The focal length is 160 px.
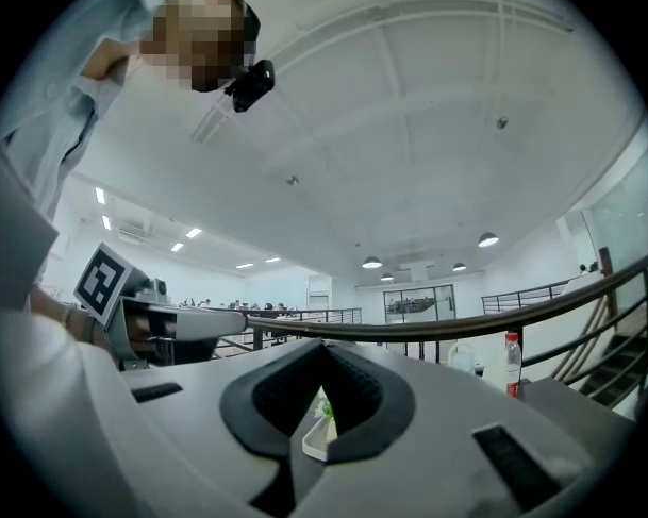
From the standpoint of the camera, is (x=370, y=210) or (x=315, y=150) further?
(x=370, y=210)

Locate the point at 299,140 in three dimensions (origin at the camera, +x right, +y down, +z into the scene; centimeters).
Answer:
(-38.9, -189.7, 220.5)

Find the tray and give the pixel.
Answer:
(316, 443)

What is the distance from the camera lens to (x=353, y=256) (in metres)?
6.442

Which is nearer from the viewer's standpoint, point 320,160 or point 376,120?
point 376,120

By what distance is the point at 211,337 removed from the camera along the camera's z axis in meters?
0.136

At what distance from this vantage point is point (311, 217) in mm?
4109

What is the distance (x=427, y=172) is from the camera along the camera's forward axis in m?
2.699

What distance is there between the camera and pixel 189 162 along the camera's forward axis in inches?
66.87

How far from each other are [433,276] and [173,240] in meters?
9.945

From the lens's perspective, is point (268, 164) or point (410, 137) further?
point (268, 164)

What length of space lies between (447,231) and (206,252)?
27.925 feet

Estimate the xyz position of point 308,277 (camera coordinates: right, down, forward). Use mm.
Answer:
(-597, 678, 5933)

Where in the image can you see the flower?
(324, 408)

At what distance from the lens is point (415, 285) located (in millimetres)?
6177

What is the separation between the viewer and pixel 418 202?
3536 mm

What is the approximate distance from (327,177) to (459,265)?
18.508ft

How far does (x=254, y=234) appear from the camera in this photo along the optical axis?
2.802m

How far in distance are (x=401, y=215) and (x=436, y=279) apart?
12.288 ft
